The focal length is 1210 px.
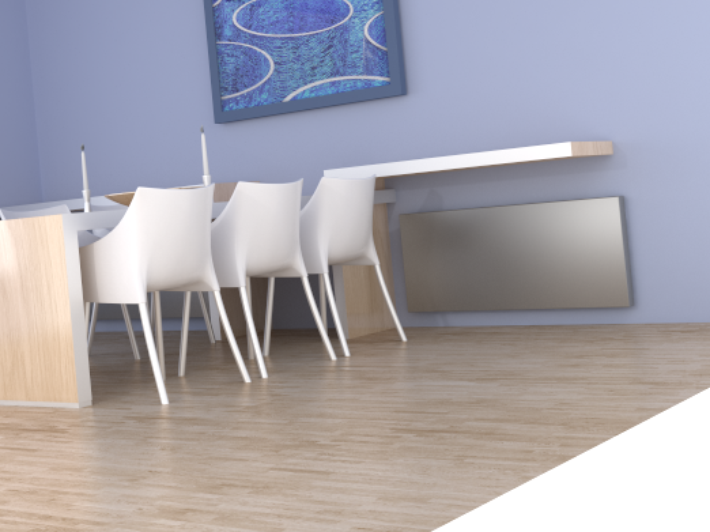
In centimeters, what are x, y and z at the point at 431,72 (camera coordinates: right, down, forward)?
(39, -98, 613)

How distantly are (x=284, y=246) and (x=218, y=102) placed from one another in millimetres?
1988

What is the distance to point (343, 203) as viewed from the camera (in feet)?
17.8

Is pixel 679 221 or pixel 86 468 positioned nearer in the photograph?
pixel 86 468

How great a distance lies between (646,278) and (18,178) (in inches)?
160

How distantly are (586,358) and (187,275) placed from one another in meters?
1.54

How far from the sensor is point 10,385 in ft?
15.1

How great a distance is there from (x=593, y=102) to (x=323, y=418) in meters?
2.55

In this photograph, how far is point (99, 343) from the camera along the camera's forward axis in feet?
22.4

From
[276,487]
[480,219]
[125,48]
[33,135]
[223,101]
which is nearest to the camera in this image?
[276,487]

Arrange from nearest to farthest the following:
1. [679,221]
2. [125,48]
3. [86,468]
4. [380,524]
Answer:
[380,524], [86,468], [679,221], [125,48]

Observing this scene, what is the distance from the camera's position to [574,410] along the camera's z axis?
362 centimetres

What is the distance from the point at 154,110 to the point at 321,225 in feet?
7.29

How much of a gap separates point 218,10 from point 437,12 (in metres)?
1.38

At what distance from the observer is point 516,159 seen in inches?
213

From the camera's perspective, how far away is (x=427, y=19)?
611cm

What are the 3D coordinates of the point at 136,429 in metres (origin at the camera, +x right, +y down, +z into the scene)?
(-0.70, 0.52, 3.86)

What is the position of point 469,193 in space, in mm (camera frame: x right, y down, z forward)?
(568, -361, 6076)

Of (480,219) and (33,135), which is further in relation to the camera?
(33,135)

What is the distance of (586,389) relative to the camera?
396cm

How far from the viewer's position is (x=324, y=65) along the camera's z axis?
6.40m

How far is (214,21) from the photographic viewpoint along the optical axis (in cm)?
678

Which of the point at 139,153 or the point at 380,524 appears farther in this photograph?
the point at 139,153
